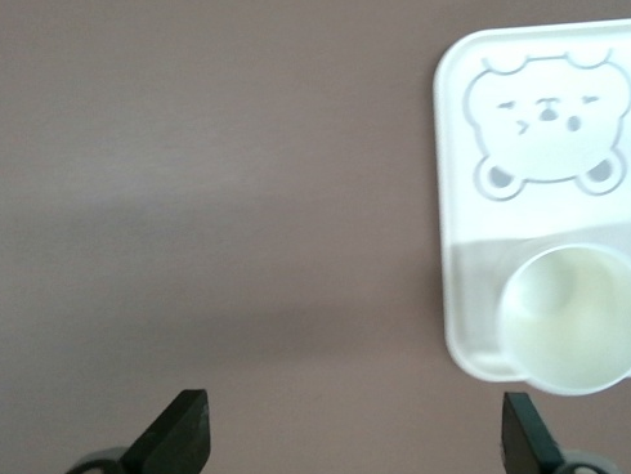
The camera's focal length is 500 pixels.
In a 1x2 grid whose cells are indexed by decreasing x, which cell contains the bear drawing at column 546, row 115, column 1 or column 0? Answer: column 0
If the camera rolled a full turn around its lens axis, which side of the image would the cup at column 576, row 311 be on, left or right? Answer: right
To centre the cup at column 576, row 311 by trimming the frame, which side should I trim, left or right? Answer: left
